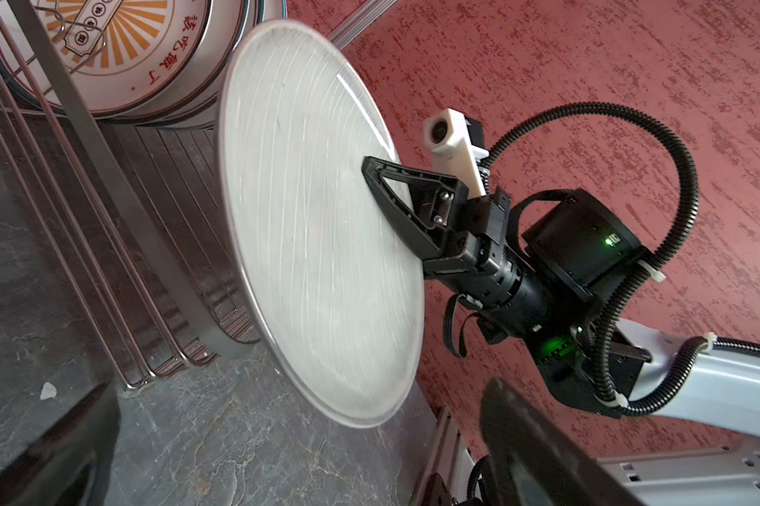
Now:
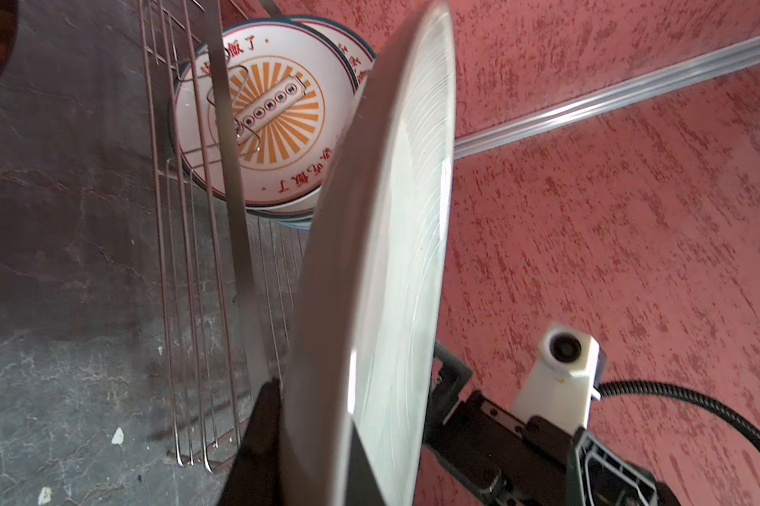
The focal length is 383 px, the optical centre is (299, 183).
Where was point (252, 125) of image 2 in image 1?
[95, 26]
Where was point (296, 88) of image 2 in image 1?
out of view
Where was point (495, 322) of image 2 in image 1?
hidden
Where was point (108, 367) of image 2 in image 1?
[6, 328]
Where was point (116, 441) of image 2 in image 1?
[47, 395]
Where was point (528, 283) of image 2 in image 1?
[468, 113]
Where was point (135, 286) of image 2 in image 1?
[17, 241]
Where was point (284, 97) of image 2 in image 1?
out of view
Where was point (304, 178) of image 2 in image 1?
[173, 58]
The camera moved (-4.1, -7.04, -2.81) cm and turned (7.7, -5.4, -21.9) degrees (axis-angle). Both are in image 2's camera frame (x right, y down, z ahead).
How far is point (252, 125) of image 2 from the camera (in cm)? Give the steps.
In image 1: (95, 26)
Lens distortion: small, but non-square pixels can throw off triangulation
Depth by eye: about 36.2 cm
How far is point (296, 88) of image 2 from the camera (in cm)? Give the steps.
In image 1: out of view, so can't triangulate
Depth by eye: about 37.0 cm
